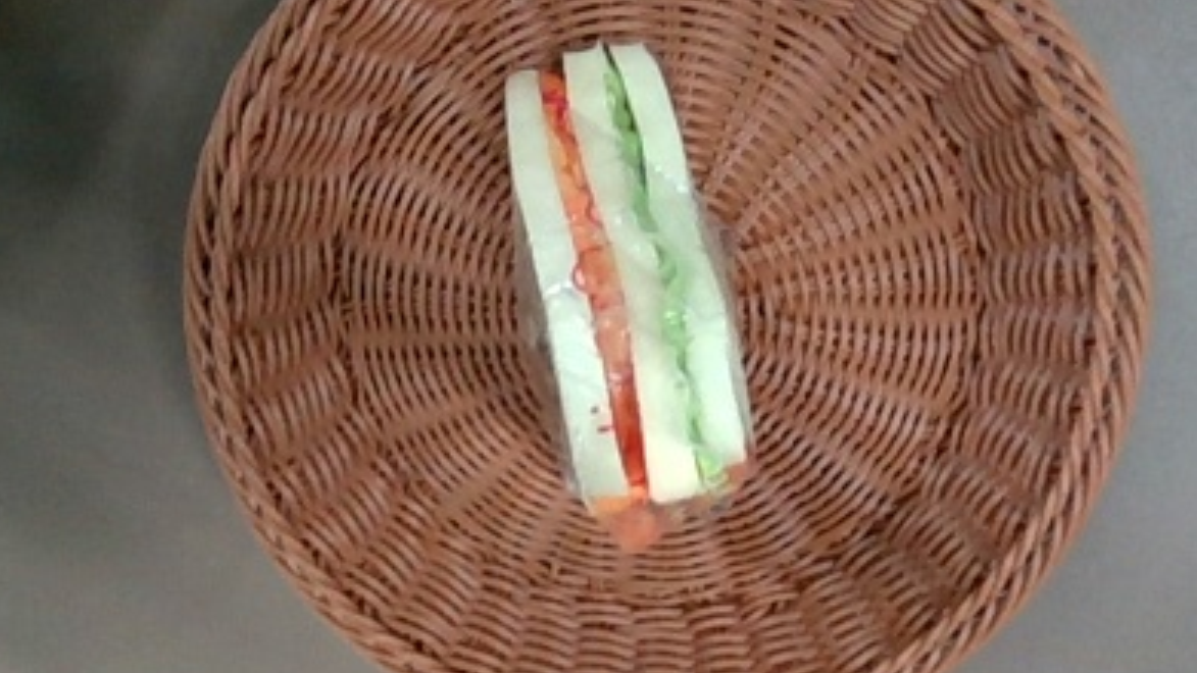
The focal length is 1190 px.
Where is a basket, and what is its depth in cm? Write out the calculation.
Location: (962, 558)
Opposite edges: (286, 571), (1048, 0)
Apparent size = √((1048 - 286)² + (571 - 0)²) = 952 px
True size ≈ 28.9 cm
Distance from the camera = focal length × true size / apparent size = 1190 × 28.9 / 952 = 36.1 cm
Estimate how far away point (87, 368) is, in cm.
44.9
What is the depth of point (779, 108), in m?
0.374
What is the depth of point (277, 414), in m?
0.402
